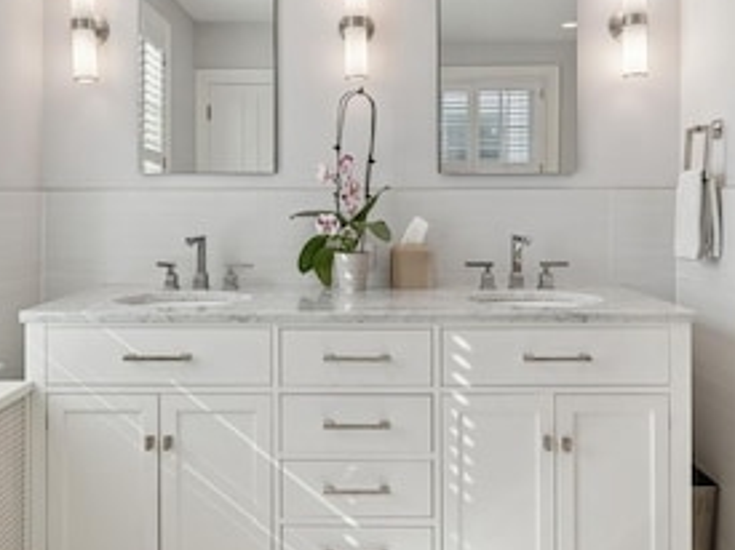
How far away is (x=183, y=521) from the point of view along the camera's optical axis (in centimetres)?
250

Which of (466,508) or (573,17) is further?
(573,17)

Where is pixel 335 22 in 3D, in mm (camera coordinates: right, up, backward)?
(-111, 891, -3014)

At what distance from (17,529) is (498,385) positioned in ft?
4.43

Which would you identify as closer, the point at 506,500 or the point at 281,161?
the point at 506,500

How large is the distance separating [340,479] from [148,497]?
1.74 ft

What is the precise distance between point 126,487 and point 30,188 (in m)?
1.12

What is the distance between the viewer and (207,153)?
306cm

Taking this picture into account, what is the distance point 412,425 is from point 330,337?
0.33m

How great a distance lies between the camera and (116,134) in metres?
3.09

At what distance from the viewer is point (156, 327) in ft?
8.13

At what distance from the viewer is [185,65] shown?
3.04m

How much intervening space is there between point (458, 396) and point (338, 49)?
1.30 metres

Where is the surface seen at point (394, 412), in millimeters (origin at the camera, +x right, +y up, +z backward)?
(76, -371, -2469)

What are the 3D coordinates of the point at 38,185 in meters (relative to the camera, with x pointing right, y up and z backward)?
(-1.15, 0.32, -3.08)

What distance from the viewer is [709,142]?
2.79m

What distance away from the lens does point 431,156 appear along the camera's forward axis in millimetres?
3045

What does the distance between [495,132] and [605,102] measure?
1.32ft

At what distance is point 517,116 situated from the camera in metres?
3.03

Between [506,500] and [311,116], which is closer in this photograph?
[506,500]

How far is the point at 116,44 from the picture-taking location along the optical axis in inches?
121
